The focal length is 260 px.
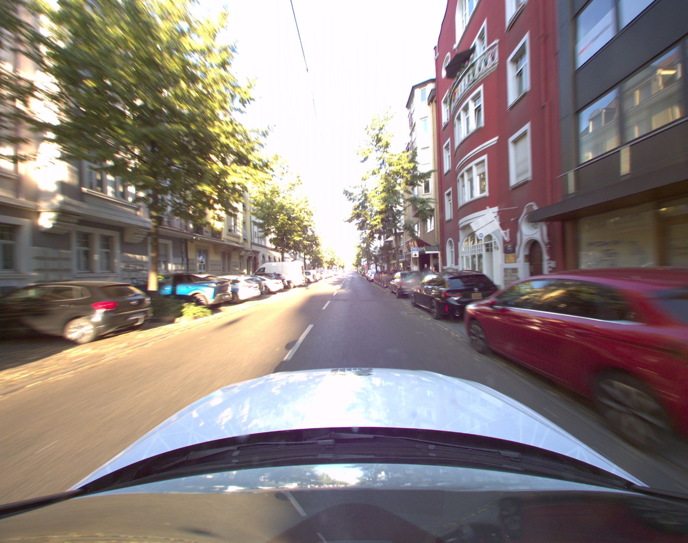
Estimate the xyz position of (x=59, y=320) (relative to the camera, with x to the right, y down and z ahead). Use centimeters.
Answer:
(-681, 114, 629)

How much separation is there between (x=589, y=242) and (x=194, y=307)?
44.5ft

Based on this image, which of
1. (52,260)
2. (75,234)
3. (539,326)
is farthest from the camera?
(75,234)

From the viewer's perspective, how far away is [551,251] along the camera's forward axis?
31.0ft

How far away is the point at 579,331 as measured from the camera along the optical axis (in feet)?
8.54

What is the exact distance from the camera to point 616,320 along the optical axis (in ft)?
7.74

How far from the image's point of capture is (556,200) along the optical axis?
30.0 ft

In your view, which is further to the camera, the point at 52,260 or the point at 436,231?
the point at 436,231

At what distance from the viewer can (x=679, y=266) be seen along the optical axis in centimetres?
256

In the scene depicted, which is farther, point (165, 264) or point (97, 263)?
point (165, 264)

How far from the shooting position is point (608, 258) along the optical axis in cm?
749

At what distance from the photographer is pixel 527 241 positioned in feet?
35.6

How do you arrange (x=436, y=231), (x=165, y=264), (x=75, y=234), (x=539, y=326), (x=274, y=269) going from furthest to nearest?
(x=274, y=269), (x=436, y=231), (x=165, y=264), (x=75, y=234), (x=539, y=326)

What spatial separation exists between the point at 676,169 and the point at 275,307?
1242cm

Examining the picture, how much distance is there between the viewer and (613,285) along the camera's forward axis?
2472 mm

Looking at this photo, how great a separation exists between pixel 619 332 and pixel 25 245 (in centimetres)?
1657

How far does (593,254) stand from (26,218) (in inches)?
792

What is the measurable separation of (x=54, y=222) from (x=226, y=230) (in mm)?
13745

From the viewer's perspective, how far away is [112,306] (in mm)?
6534

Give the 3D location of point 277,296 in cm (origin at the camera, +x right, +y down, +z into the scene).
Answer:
(-466, 170, 1807)

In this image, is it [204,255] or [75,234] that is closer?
[75,234]

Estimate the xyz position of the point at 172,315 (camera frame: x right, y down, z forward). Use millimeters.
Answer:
(-6050, 1530, 9240)

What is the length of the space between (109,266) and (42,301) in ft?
29.0
